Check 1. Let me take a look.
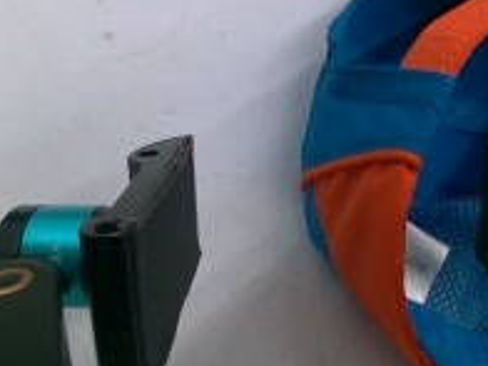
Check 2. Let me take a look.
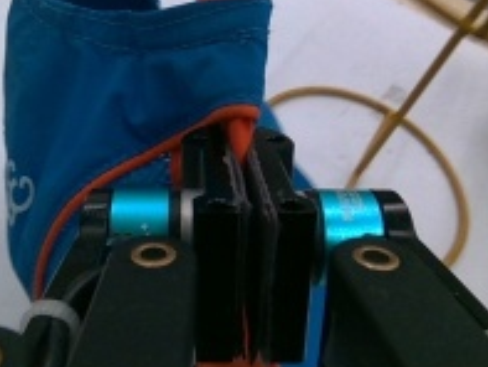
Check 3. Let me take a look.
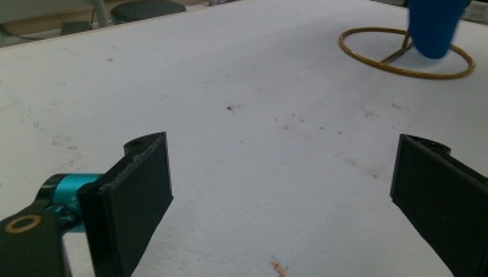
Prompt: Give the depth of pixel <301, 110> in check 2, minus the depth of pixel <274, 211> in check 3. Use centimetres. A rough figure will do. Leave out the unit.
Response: 24

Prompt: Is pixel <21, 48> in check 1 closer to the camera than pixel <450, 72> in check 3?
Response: yes

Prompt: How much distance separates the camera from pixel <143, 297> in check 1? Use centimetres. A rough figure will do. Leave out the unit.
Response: 7

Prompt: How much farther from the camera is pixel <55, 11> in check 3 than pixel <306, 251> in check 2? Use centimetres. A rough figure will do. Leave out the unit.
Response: 153

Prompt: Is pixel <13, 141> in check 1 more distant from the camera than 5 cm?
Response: yes

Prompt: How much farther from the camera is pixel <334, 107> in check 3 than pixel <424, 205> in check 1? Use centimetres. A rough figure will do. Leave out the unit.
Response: 10

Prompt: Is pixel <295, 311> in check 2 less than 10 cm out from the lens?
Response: yes

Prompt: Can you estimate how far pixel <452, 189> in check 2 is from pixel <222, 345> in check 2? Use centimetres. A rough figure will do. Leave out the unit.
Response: 35

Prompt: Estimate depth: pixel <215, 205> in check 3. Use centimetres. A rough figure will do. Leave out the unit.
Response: 16

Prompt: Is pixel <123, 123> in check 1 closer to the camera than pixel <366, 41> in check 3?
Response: yes

